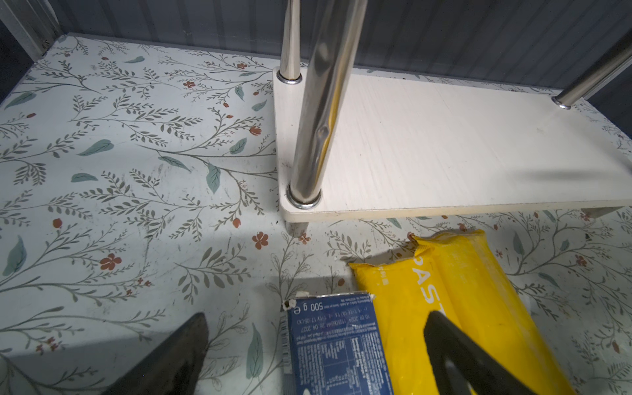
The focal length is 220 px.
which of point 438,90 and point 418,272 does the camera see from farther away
point 438,90

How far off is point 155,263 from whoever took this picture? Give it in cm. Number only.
19.9

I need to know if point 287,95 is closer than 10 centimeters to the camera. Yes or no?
no

